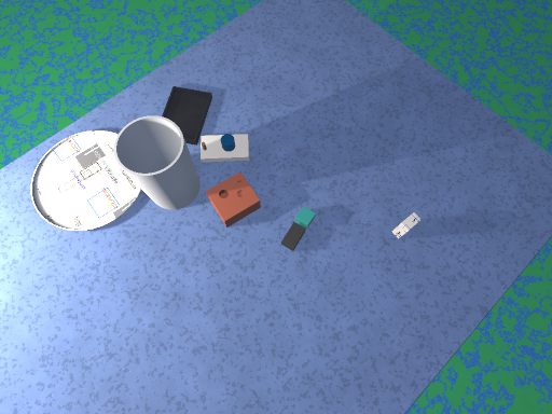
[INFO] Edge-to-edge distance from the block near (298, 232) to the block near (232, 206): 81 mm
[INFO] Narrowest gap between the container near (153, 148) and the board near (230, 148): 26 mm
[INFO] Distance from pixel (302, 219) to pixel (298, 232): 29 mm
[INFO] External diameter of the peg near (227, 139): 31 mm
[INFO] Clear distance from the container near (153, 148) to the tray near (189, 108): 56 mm
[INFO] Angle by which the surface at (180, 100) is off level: 0°
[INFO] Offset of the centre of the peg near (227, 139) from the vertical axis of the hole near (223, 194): 132 mm
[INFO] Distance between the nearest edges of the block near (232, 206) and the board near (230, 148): 49 mm
